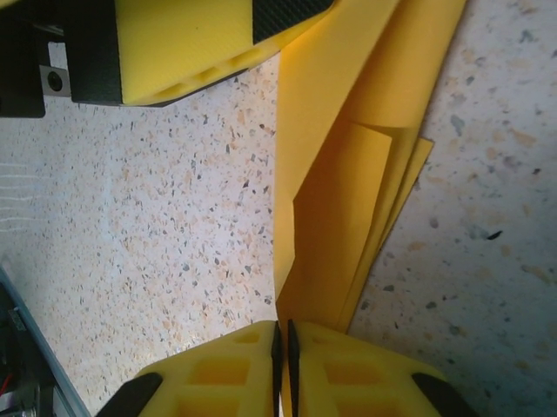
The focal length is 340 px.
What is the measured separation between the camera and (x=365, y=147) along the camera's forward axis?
0.08 metres

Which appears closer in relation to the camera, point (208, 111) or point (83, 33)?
point (83, 33)

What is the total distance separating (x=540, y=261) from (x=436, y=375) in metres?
0.03

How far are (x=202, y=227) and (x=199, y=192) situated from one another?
0.044 feet

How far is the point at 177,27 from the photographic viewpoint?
3.35 inches

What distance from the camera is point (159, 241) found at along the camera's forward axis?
0.15 m

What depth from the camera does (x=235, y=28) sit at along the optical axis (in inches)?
3.26

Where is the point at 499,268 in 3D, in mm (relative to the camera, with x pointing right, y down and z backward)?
(43, 11, -66)

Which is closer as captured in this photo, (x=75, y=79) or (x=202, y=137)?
(x=75, y=79)

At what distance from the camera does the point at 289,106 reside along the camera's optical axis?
0.311 feet

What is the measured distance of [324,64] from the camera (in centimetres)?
8.3

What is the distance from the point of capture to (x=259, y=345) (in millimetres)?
74

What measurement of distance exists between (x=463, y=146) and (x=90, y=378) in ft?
0.82

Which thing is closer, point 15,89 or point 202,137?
point 15,89

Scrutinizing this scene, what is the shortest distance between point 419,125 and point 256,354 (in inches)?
2.34

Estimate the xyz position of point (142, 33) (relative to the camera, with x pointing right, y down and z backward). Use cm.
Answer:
(-3.5, -4.6, -8.7)

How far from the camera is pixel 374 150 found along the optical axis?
0.08 metres

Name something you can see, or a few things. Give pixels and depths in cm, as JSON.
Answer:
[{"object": "plane", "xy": [348, 200], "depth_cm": 8.4}]
